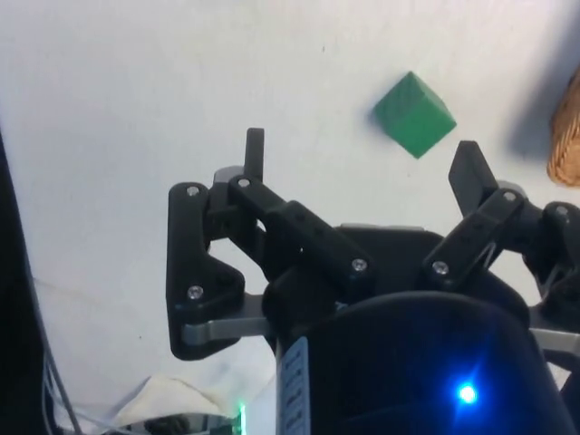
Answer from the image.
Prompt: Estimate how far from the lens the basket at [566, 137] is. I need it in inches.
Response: 20.5 in

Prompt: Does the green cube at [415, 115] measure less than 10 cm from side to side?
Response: yes

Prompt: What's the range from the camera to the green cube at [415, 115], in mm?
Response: 504 mm

